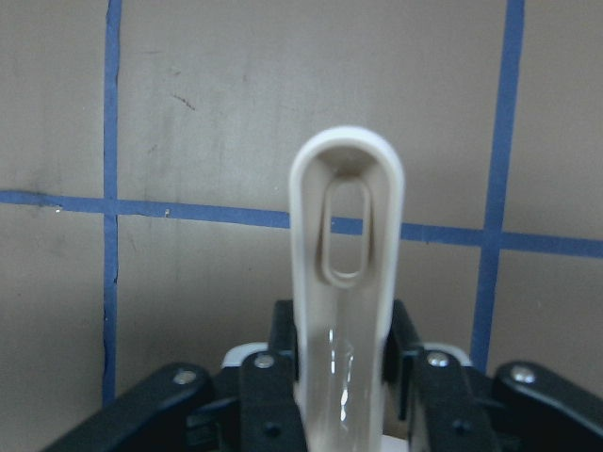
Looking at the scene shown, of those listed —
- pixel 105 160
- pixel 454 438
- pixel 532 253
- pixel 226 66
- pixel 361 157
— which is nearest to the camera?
pixel 454 438

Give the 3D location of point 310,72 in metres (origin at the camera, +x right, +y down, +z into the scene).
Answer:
(0.001, -0.090, 0.260)

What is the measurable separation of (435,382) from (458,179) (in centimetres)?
17.1

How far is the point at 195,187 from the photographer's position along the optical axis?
0.281 meters

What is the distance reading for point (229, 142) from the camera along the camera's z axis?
0.274 metres

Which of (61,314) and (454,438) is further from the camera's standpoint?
(61,314)

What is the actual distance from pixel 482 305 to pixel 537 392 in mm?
165

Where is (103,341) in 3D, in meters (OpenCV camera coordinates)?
(-0.143, 0.082, 0.306)

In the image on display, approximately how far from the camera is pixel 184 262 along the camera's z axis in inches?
11.33

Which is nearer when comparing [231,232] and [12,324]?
[231,232]

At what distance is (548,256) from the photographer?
9.57 inches

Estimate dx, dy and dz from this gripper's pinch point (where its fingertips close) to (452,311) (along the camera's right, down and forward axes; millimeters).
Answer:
(72, 12, 97)

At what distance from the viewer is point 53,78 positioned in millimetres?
294

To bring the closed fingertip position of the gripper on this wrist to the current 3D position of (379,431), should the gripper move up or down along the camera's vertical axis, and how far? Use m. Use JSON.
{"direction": "down", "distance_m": 0.033}

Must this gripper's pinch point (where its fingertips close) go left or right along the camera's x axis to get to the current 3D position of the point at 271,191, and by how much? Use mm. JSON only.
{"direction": "left", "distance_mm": 34}

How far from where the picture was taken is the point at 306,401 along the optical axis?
15.2cm

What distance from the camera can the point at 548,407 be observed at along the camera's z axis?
92 mm

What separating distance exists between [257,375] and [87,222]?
0.243 m

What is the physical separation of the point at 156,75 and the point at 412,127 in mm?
163

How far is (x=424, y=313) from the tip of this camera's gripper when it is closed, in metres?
0.116

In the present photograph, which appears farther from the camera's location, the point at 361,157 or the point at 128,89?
the point at 128,89

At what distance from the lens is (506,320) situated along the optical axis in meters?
0.251

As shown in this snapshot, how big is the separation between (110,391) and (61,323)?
0.059 meters

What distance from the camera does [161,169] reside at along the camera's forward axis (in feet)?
0.935

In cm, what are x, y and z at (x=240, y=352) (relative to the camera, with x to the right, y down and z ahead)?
(-1.9, 3.6, 12.4)

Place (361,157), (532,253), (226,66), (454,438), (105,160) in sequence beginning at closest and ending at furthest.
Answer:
(454,438), (361,157), (532,253), (226,66), (105,160)

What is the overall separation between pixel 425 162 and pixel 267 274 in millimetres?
117
